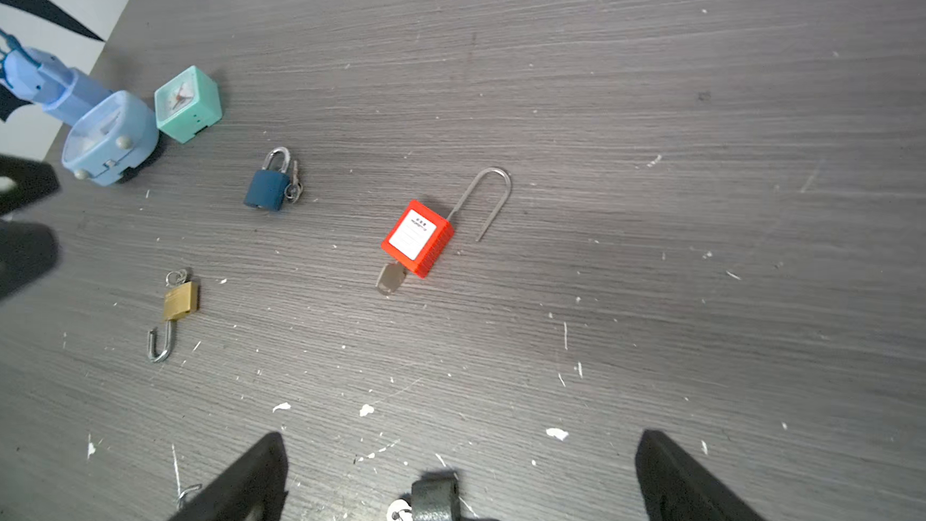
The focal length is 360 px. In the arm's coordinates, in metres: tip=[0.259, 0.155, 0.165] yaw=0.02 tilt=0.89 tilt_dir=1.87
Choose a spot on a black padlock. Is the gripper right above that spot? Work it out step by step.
Black padlock: pixel (435, 512)
Where the gripper would land: (541, 418)
Offset right in the image ≈ -0.067 m
Offset up in the image ≈ -0.049 m
Image right, in the arm's axes = (cos(yaw), sin(yaw)) = (cos(0.02), sin(0.02)) = (1.000, 0.020)
Image up, in the arm's axes = (-sin(yaw), cos(yaw)) = (-0.020, 1.000)
Move = offset right × image right + offset up × image up = -0.067 × (1.000, 0.020) + (-0.049) × (-0.020, 1.000) = (-0.066, -0.050) m
Target = tip + move = (0.259, 0.155) + (-0.066, -0.050) = (0.193, 0.105) m
Distance to move = √((-0.066)² + (-0.050)²) = 0.083 m
Lined up (within 0.02 m)? 0.083 ≥ 0.02, so no
